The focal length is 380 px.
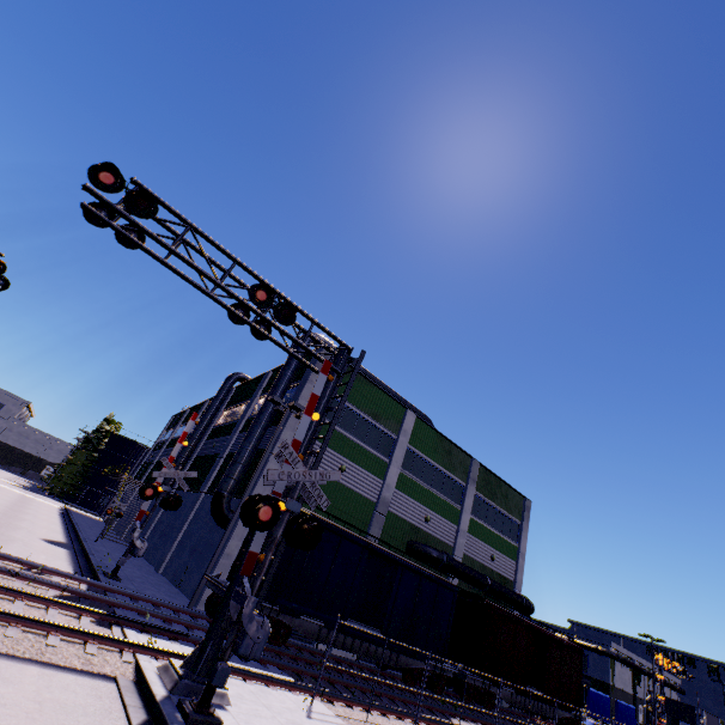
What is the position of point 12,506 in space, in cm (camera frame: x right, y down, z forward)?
(-2622, 1093, 2934)

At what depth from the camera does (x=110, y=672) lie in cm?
795

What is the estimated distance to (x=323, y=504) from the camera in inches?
368

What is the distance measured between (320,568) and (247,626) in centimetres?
913

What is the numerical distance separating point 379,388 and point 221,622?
62.8 ft

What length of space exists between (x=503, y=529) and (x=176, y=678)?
29927 mm

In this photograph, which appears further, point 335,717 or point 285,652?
point 285,652

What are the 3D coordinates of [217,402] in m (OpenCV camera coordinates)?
(-12.74, 3.66, 34.05)

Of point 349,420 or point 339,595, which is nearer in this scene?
point 339,595

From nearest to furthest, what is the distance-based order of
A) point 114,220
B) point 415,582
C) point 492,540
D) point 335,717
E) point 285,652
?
point 114,220 → point 335,717 → point 285,652 → point 415,582 → point 492,540

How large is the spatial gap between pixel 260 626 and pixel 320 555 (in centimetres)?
881

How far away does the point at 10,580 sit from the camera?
10.9m

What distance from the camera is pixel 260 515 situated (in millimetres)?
8234

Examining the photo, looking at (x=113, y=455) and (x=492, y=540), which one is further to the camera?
(x=113, y=455)

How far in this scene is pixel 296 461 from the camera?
9.14 m

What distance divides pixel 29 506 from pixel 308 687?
3589 cm

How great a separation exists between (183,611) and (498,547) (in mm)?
24754

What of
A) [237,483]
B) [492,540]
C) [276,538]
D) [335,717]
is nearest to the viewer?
[276,538]

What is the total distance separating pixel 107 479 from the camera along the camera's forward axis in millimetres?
64800

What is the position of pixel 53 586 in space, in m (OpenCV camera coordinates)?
(-9.05, 6.63, 11.47)

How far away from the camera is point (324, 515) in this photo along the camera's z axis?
2226cm

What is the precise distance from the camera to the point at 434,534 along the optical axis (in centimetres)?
2715

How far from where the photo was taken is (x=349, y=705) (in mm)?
11727
